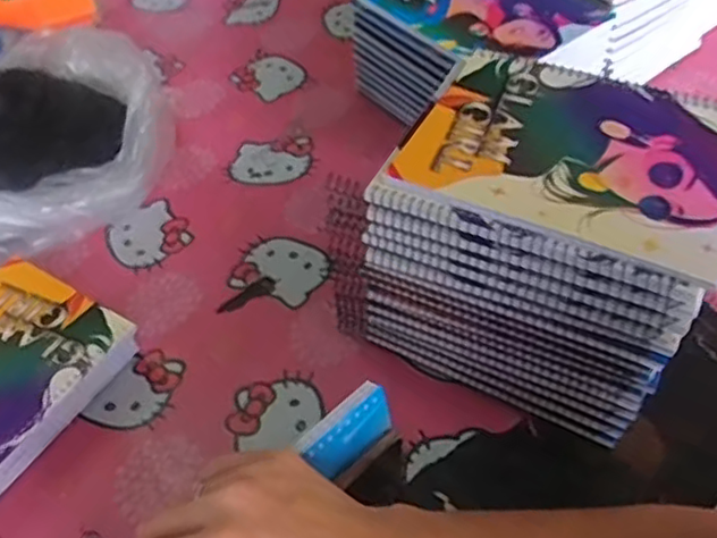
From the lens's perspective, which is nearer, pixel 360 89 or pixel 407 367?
pixel 407 367

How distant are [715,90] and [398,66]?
35.9 centimetres

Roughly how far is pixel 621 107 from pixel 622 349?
15.8cm

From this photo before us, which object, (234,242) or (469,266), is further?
(234,242)

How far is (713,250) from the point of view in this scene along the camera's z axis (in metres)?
0.408

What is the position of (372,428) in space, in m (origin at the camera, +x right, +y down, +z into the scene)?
(0.008, 0.085, 0.396)

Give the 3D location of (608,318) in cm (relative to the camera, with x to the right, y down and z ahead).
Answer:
(14.5, 2.8, 43.1)

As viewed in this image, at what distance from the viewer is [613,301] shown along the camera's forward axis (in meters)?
0.422

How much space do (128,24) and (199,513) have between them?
791mm

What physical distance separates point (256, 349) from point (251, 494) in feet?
0.934

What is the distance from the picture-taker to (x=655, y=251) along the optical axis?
409 mm

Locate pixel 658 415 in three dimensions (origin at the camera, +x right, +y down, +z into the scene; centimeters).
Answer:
(21.7, 10.6, 54.2)

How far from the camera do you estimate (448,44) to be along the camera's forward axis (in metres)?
0.660

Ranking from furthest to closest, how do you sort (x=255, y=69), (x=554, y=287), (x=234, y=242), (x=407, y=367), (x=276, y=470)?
(x=255, y=69) → (x=234, y=242) → (x=407, y=367) → (x=554, y=287) → (x=276, y=470)

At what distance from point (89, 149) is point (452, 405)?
420mm

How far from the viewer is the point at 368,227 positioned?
0.477 m

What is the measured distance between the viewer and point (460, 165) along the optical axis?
46.2cm

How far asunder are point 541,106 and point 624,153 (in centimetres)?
6.5

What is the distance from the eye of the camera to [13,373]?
547 mm

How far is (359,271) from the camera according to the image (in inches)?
20.40

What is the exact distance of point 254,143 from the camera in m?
0.774

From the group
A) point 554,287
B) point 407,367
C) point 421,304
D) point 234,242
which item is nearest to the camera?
point 554,287

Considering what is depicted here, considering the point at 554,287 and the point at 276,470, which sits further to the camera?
the point at 554,287
